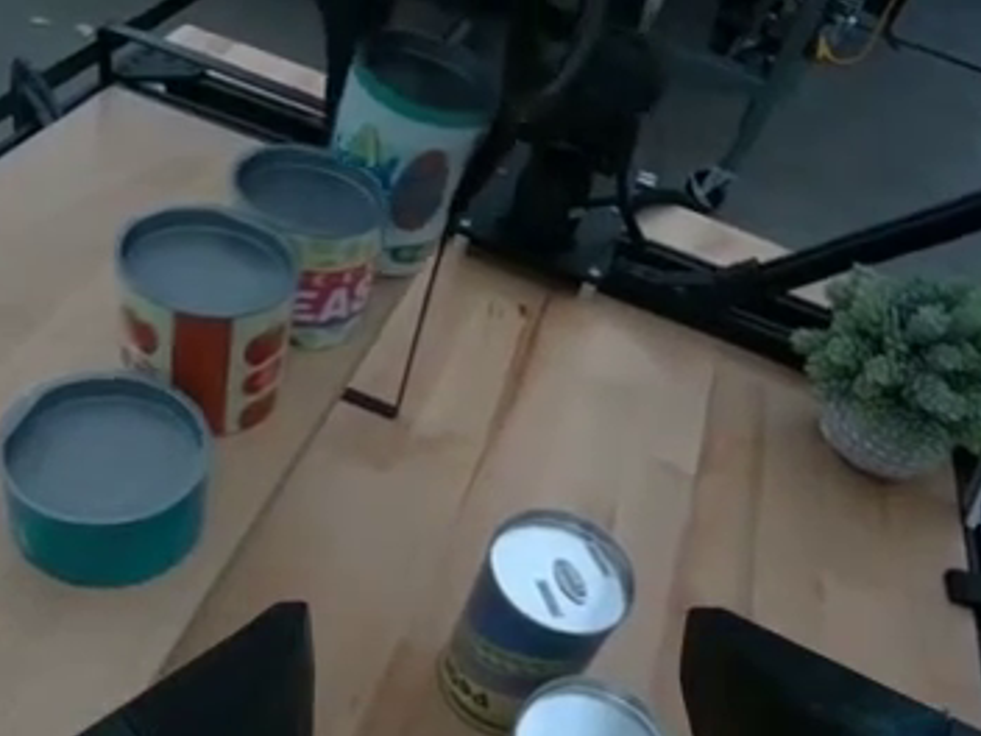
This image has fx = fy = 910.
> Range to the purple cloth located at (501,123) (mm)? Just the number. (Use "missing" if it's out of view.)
missing
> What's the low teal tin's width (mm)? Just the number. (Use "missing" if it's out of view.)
60
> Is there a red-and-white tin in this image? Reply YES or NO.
YES.
